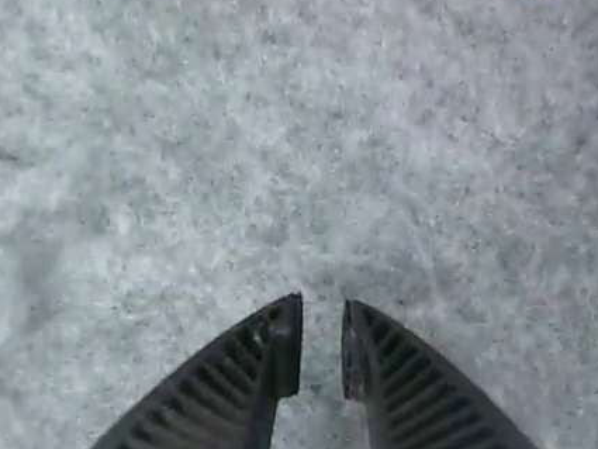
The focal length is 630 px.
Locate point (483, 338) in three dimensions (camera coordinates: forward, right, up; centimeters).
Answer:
(14.1, 4.2, -2.6)

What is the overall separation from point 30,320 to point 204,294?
0.036m

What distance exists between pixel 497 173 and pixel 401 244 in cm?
2.8

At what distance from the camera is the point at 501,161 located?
0.146 m

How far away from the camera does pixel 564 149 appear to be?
0.146 metres

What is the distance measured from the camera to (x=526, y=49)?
0.149 m

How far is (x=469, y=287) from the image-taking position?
0.466 ft

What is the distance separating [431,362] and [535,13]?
3.66 inches

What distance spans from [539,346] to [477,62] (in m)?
0.069

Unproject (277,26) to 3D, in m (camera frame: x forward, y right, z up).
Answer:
(0.150, -0.005, 0.046)

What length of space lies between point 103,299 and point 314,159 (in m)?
0.055

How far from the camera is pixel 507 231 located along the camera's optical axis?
0.144 metres

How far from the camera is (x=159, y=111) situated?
147mm

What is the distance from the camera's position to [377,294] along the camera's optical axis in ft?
0.468

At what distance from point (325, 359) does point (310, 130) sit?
0.052 m

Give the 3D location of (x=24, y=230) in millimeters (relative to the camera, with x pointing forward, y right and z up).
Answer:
(143, -58, -1)

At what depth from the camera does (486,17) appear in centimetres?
15.0

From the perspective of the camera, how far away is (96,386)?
0.141 metres
